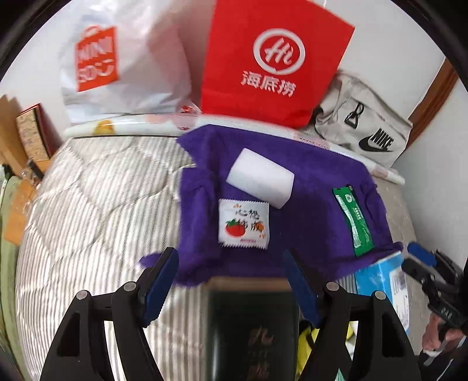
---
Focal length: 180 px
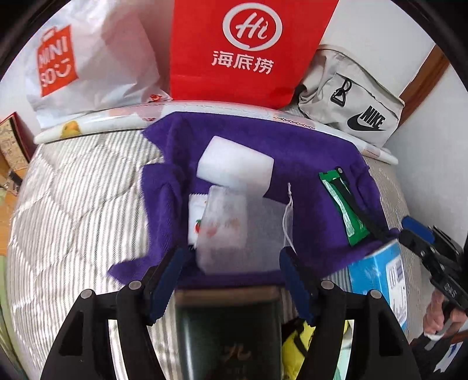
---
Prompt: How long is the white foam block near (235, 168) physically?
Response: about 3.2 in

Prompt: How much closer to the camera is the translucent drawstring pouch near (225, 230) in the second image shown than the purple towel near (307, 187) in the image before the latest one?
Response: 3.5 in

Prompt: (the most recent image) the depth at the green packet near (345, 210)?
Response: about 9.3 in

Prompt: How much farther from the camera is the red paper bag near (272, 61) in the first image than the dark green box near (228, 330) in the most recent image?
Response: 4.7 in

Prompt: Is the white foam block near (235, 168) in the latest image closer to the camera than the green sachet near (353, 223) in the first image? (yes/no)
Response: yes

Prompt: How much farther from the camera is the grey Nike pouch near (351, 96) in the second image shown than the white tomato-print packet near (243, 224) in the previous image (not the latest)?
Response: 1.8 in

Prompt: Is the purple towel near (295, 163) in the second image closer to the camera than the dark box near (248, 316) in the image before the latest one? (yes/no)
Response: no

